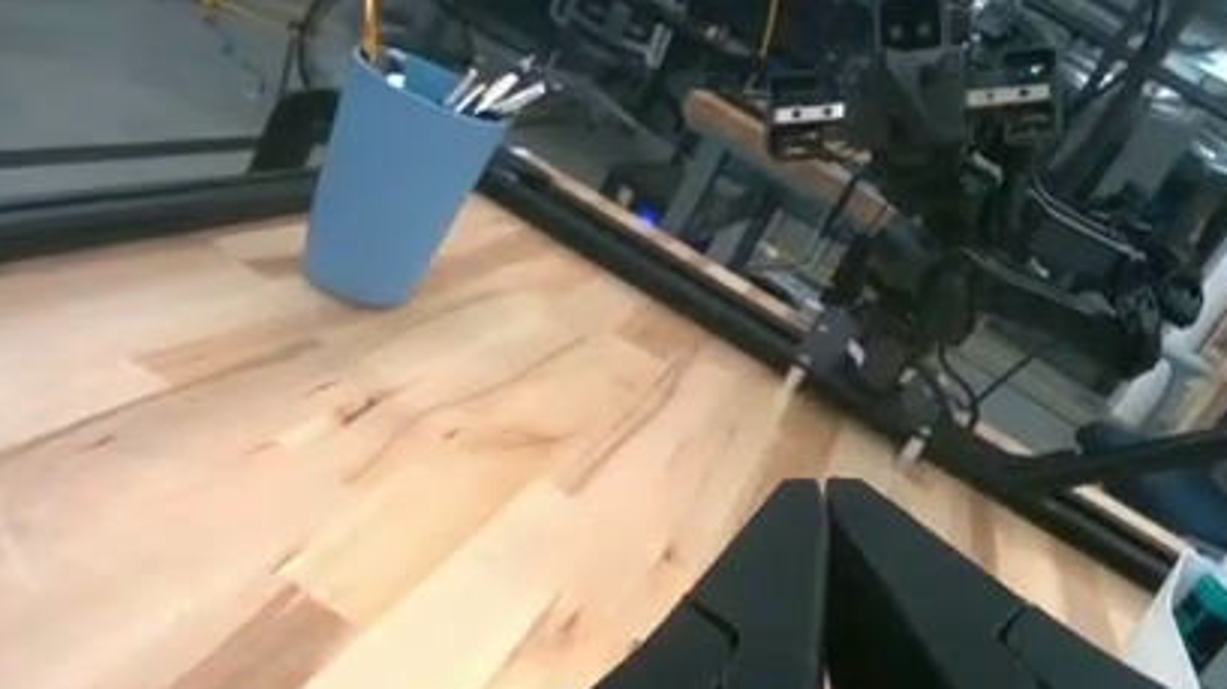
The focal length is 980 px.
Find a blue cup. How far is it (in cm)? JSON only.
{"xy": [413, 148], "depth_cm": 48.2}
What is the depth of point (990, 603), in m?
0.075
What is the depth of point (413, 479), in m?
0.417
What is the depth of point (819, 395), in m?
0.771
